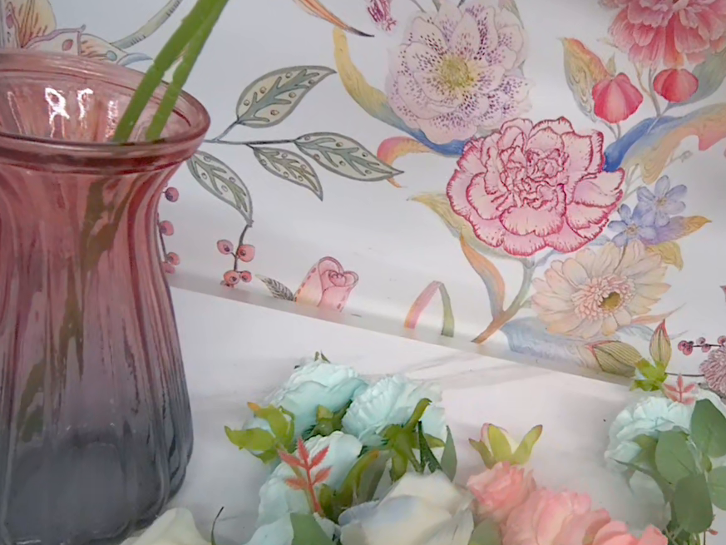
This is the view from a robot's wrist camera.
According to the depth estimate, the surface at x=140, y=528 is 0.35 meters from the camera.
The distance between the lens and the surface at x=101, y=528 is 0.33 meters.
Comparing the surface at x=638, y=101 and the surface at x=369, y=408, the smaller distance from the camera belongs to the surface at x=369, y=408.
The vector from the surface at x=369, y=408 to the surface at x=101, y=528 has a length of 0.14 meters.
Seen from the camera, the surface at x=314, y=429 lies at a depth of 0.37 meters.
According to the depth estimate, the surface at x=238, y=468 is 0.39 meters from the camera.
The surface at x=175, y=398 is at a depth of 0.34 meters.
